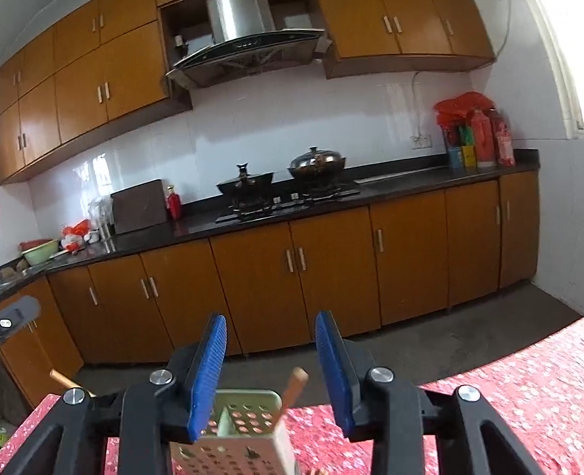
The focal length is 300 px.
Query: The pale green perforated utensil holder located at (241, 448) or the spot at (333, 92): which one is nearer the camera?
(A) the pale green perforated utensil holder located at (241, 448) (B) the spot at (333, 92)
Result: A
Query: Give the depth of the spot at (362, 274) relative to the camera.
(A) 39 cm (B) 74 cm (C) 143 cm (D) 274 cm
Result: C
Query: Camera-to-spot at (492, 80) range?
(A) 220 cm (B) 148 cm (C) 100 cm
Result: B
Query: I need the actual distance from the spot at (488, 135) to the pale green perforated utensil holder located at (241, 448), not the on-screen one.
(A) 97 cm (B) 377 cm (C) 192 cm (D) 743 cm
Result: C
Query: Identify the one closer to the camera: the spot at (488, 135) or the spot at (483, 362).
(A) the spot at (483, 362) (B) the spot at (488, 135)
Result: A
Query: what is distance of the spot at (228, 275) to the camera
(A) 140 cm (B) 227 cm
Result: A
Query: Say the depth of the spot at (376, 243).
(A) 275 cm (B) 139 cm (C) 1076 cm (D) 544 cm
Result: B
